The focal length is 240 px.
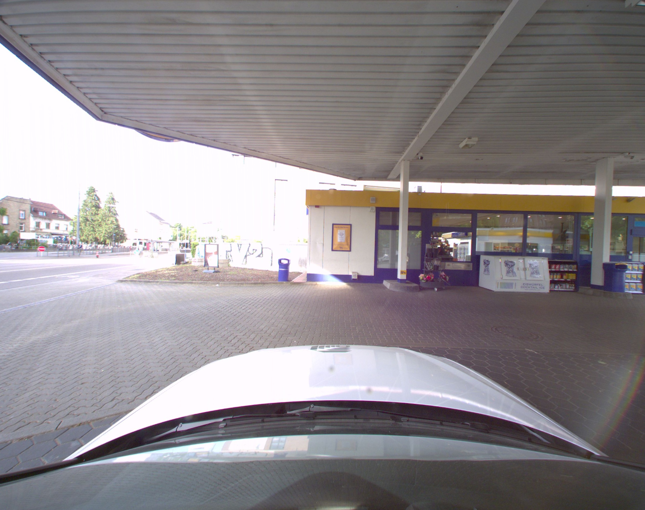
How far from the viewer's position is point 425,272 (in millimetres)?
8479

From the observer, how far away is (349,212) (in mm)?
9342

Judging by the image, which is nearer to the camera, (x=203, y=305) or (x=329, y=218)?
(x=203, y=305)

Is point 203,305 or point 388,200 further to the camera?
point 388,200

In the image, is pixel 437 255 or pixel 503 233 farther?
pixel 503 233

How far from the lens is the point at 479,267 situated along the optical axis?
9.18 meters

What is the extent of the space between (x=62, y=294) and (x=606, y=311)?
1639 cm

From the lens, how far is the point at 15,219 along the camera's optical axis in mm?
58671

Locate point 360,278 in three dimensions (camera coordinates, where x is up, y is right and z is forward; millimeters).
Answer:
(-933, 1303, 9378)

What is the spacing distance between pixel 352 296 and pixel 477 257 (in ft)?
18.0

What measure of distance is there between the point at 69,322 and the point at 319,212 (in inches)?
292

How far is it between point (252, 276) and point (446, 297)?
8.23 meters

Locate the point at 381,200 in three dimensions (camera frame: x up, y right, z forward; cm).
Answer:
(199, 209, 920)

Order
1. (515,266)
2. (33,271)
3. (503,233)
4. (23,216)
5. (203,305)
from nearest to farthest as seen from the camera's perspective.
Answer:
(203,305)
(515,266)
(503,233)
(33,271)
(23,216)

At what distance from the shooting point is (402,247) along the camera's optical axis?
836 centimetres

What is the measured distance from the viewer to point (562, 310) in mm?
6016

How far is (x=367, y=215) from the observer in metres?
9.35

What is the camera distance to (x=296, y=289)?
833cm

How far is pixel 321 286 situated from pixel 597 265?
9.57m

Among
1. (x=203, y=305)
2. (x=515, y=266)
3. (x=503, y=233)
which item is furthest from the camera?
(x=503, y=233)

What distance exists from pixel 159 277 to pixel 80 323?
6.75 meters

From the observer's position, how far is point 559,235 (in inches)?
532

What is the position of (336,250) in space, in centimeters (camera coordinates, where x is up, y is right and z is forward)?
(12, 38, 938)
